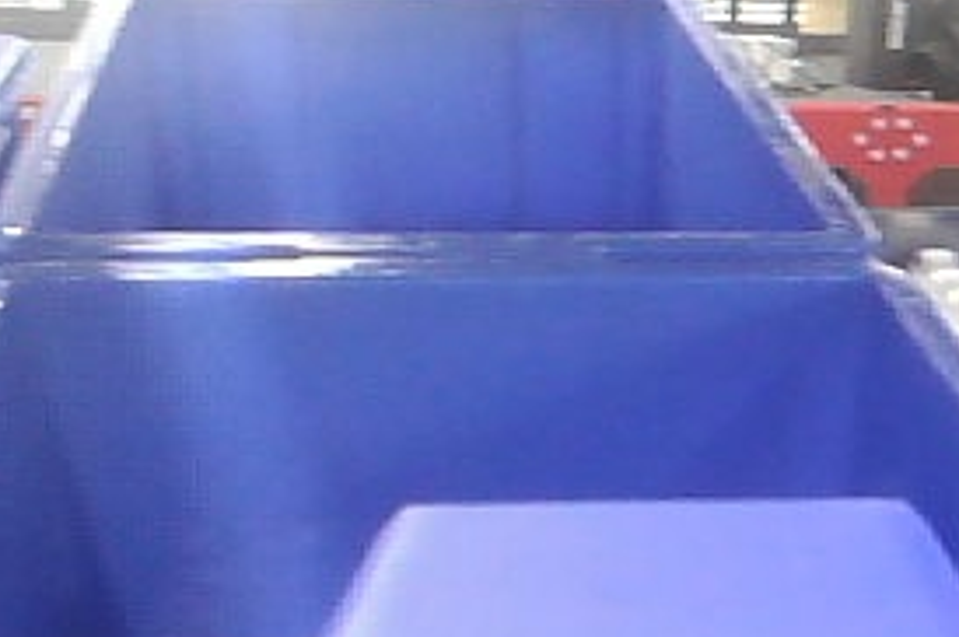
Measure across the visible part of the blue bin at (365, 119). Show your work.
Real size ≈ 33.9 cm
Opposite edges: (43, 119), (782, 119)
Size in pixels = 782 - 43 = 739 px
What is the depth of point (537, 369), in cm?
66.0
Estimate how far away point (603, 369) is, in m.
0.665
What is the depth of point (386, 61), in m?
1.058
